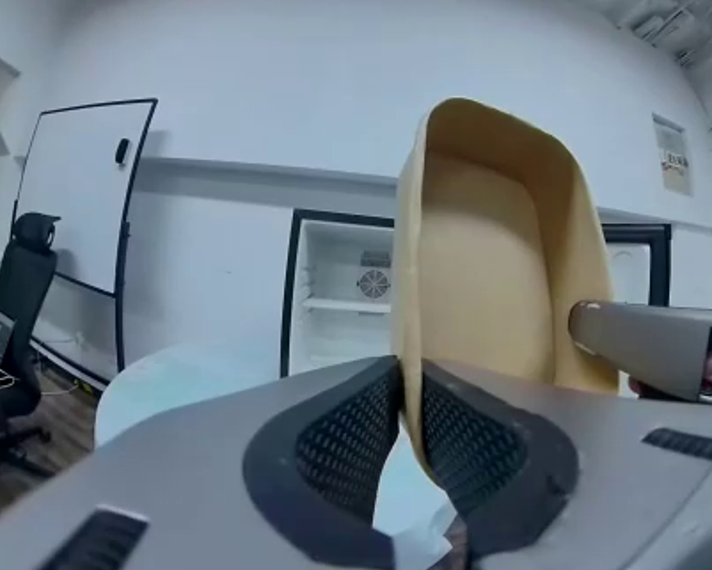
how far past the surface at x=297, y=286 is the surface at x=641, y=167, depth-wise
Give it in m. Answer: approx. 0.237 m
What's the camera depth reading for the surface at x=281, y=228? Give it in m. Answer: approx. 1.233 m
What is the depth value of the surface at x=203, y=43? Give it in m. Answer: approx. 1.042 m
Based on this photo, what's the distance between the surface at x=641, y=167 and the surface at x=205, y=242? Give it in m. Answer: approx. 2.380 m
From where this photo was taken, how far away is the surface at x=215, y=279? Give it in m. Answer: approx. 1.265 m
